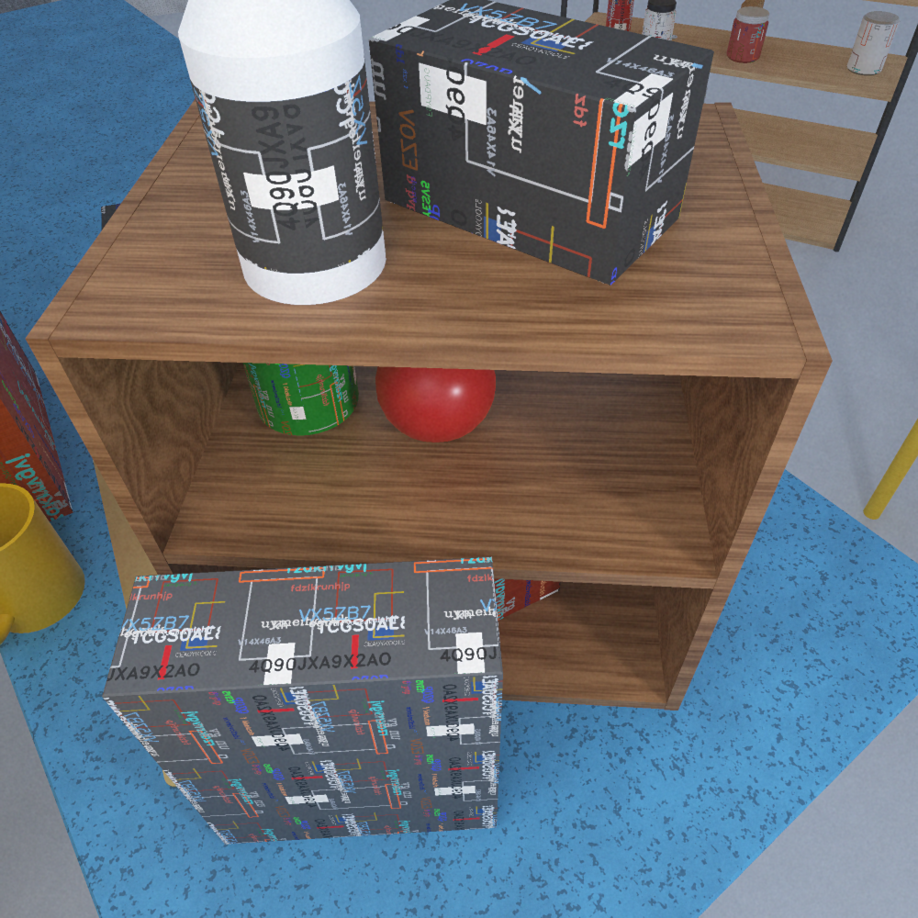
depth diff the surface at column 9, row 36 - the surface at column 27, row 560	86.0 cm.
the box located at column 319, row 696 depth value	31.6 cm.
the surface at column 695, row 549 distance from viewpoint	40.2 cm.
the surface at column 643, row 182 or the surface at column 708, row 655 in front	The surface at column 643, row 182.
